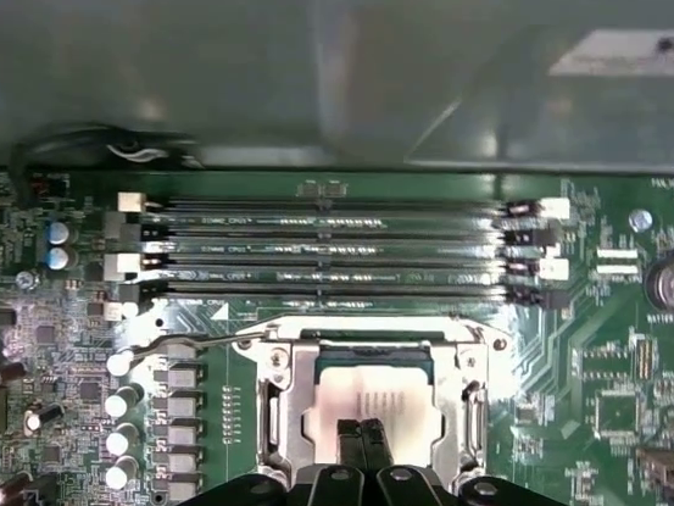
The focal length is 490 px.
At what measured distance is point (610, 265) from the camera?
18.1 cm

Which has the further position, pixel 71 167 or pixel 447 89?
pixel 71 167

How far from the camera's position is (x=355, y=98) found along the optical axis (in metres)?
0.102

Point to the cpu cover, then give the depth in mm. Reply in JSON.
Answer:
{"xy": [282, 409], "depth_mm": 172}

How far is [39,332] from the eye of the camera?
17.6 centimetres

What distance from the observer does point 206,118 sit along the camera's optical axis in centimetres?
12.5

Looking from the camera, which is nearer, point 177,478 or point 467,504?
point 467,504

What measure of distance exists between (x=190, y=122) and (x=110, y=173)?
6.6cm

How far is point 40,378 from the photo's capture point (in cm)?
17.7

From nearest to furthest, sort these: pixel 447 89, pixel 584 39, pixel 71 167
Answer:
1. pixel 584 39
2. pixel 447 89
3. pixel 71 167

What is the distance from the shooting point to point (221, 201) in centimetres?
17.6

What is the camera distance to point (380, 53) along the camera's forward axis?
3.07 inches

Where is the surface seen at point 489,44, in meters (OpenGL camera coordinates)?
(0.023, 0.031, -0.073)

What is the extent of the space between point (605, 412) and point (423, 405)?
0.071m

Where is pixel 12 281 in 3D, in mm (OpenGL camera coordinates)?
(-121, -11, -176)

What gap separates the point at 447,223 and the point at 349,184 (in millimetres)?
39

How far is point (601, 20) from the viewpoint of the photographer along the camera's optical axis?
0.208 feet

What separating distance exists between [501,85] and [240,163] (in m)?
0.108
